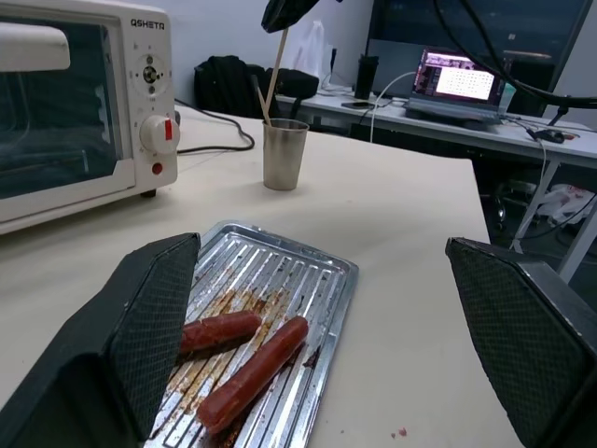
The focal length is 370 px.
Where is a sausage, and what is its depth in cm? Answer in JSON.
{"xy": [227, 401], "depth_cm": 19.0}
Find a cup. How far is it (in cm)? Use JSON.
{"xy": [284, 137], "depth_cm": 47.0}
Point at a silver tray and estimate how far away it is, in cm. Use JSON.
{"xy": [249, 268], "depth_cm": 32.9}
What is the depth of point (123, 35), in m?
0.335
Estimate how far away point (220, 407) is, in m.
0.186
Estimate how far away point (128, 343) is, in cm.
6.2
